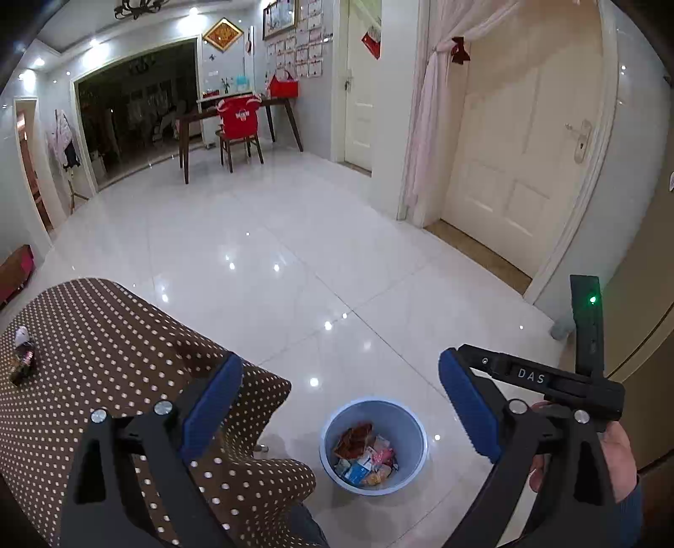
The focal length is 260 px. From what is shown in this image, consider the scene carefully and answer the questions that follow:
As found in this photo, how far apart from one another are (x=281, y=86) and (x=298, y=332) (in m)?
2.922

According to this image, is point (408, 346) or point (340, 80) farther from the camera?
point (340, 80)

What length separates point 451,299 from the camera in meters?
1.211

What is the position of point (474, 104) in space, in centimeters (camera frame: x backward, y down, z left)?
(-114.5, -107.9, -82.3)

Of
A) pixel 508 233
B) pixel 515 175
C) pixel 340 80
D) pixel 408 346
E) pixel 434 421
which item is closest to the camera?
pixel 434 421

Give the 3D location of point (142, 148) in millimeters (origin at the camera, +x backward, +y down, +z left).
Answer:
(-3528, -2653, 3912)

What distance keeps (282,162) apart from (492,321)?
2566mm

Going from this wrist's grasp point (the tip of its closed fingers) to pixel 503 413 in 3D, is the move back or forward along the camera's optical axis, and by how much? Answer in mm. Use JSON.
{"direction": "back", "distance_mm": 67}

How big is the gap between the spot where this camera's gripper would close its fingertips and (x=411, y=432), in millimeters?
616

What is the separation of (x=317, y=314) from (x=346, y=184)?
1459mm

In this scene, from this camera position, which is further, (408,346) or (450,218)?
(450,218)

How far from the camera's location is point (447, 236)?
5.379ft

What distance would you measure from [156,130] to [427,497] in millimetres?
5901

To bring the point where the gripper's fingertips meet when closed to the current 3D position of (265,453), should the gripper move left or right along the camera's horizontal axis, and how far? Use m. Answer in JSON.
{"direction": "left", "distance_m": 0.240}

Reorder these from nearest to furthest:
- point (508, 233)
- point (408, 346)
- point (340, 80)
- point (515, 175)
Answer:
point (408, 346), point (515, 175), point (508, 233), point (340, 80)

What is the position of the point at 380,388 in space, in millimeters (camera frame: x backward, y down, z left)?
(-882, 385, -150)

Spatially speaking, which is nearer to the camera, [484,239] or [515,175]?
[515,175]

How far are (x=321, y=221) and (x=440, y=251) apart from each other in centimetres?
79.5

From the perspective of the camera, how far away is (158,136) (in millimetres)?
3490

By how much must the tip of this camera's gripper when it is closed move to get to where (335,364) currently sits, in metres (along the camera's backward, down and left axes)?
(-0.819, 0.278, 0.012)

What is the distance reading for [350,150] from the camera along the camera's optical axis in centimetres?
251.6

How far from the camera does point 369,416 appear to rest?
2.156 feet

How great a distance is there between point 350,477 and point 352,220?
1487 millimetres

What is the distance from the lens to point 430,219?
67.43 inches

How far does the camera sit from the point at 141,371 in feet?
0.494

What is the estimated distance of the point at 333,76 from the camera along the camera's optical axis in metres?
1.985

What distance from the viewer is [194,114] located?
6.613 feet
